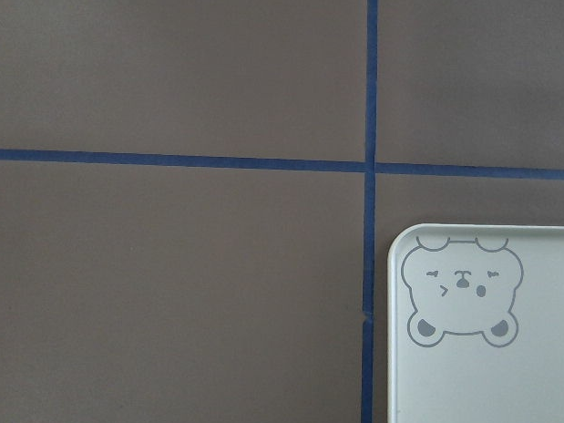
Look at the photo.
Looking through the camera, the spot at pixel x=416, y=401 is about 37.4 cm away.
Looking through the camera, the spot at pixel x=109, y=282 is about 37.4 cm away.
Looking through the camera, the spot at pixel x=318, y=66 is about 39.5 cm away.
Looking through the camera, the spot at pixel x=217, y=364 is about 37.3 cm away.
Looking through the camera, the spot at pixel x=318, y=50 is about 39.6 cm away.
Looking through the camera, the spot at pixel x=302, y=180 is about 38.7 cm away.
